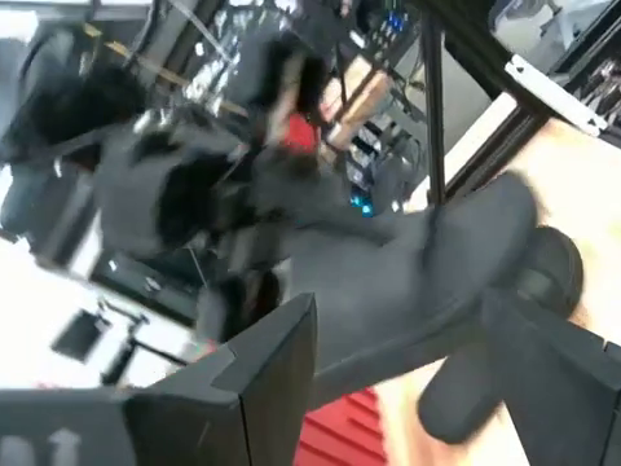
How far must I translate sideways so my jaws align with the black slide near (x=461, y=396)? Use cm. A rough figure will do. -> 9 centimetres to the right
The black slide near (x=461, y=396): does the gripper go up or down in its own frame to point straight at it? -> down
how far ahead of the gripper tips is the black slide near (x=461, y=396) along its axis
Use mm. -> 255 millimetres
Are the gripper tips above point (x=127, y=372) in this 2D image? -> yes
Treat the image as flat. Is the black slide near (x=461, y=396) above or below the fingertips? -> below
